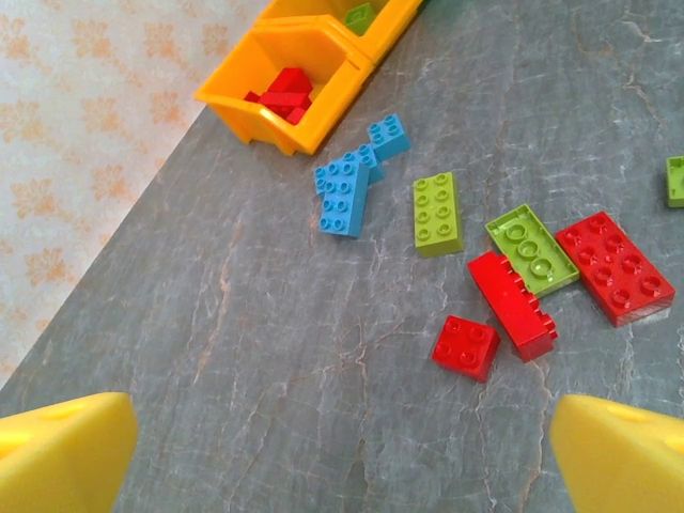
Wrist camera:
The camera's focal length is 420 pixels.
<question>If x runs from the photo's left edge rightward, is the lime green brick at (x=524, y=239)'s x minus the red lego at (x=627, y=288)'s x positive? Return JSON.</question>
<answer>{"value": "no"}</answer>
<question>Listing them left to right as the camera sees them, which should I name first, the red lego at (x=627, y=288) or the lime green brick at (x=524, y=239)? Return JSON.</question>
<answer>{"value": "the lime green brick"}</answer>
